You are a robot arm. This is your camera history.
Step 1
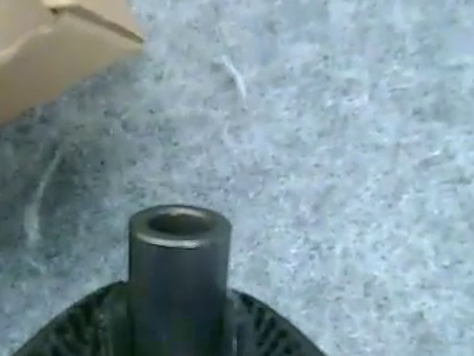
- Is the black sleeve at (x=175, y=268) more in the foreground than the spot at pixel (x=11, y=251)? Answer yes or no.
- yes
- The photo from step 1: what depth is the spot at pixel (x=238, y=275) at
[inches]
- ~6.2 in
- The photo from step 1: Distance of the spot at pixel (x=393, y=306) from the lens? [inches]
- ~6.1 in
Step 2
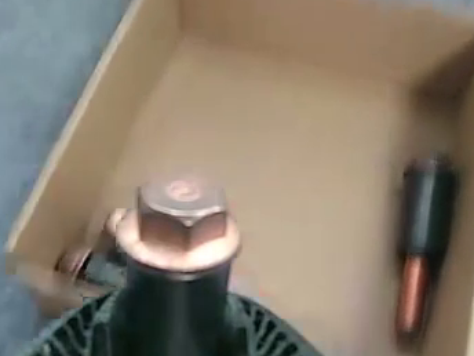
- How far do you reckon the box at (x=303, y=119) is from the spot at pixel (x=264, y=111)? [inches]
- ~0.7 in
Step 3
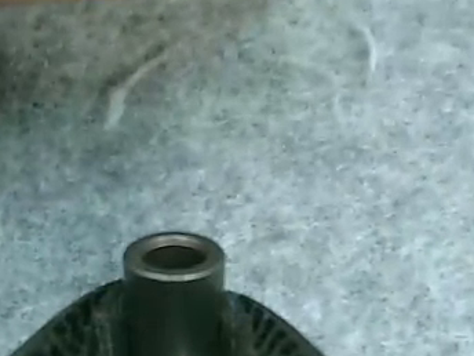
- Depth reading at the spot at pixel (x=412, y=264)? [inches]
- ~5.9 in
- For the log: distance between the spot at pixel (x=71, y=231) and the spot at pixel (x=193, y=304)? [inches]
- ~2.3 in
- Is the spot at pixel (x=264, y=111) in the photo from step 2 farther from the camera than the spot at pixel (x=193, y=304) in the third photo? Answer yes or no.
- yes
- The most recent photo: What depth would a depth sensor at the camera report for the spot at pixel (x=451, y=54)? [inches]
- ~6.0 in
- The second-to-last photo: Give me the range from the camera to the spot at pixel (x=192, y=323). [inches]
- ~4.0 in
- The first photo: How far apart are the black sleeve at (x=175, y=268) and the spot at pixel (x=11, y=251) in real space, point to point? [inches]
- ~3.0 in
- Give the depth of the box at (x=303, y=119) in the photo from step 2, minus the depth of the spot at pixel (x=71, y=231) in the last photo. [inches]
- 5.3 in
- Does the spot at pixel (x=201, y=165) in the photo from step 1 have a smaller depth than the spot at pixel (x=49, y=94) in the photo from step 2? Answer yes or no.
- yes
